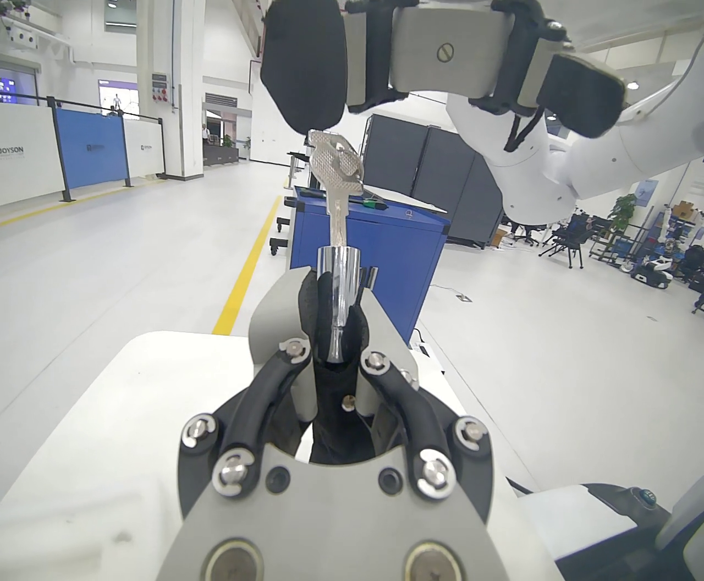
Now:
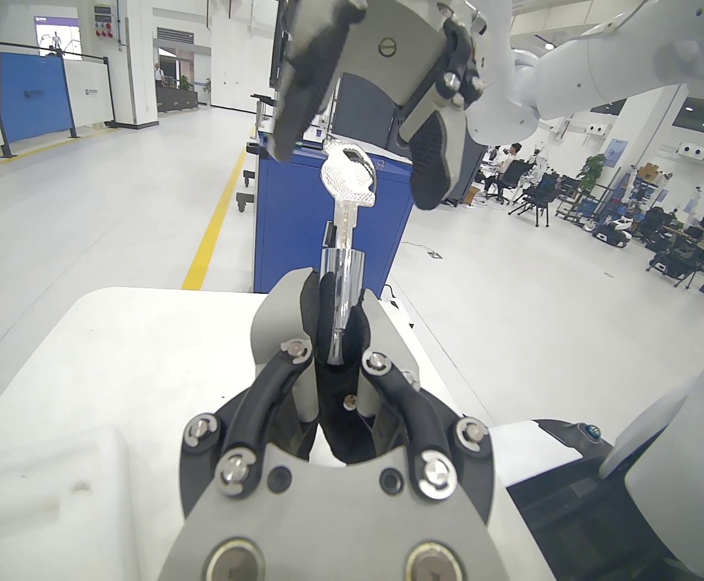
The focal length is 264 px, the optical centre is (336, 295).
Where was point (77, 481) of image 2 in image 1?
[120, 530]
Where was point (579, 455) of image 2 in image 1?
[634, 524]
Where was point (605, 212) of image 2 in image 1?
[642, 252]
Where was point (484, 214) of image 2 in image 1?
[513, 256]
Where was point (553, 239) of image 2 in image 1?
[588, 280]
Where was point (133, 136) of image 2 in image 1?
[181, 186]
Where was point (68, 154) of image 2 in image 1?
[122, 201]
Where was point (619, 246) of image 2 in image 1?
[660, 288]
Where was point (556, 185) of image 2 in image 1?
[587, 225]
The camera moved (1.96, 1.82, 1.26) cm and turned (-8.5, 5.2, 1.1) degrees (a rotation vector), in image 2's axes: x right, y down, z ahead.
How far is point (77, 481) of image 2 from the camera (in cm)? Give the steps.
Same point in image 1: (120, 530)
Lens distortion: too large to triangulate
Depth by eye: about 20.8 cm
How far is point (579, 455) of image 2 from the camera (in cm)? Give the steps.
Same point in image 1: (634, 524)
Lens distortion: too large to triangulate
Depth by eye: about 62.8 cm
